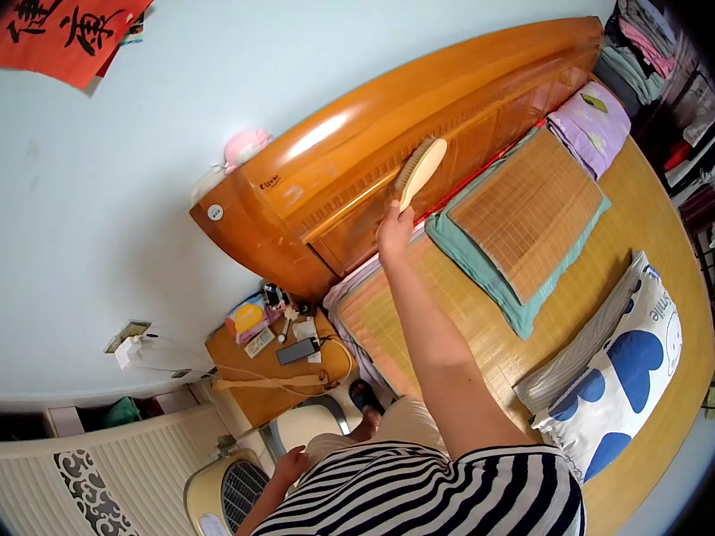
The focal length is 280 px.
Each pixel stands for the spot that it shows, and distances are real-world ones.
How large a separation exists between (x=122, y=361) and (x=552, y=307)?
4.154 feet

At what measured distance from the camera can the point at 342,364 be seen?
0.81m

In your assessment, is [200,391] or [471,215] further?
[200,391]

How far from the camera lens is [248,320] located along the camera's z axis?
2.651ft

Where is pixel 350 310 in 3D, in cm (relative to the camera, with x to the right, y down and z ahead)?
(-2.0, 12.1, 77.7)

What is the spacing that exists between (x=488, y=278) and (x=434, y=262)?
0.17m

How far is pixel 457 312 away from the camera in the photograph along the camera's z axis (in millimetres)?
748

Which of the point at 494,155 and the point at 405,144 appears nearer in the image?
the point at 405,144

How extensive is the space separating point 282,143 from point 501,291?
26.35 inches

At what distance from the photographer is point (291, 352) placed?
0.79 metres

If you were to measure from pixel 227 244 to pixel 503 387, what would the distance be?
0.82 metres

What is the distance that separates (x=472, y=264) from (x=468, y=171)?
11.06 inches

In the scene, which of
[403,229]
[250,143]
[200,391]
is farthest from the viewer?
[200,391]

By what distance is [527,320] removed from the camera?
2.274ft

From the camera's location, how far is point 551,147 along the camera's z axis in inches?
29.04

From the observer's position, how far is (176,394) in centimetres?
109.1

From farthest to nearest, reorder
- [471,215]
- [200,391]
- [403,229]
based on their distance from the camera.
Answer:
[200,391] → [471,215] → [403,229]

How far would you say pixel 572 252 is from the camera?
70.8 cm

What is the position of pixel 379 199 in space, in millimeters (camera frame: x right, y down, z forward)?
(49, -148, 580)

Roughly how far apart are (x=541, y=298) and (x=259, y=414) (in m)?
0.99

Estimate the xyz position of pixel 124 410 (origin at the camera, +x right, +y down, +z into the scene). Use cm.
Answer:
(-92.9, 58.5, 69.0)

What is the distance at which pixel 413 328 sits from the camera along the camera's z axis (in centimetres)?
40.0
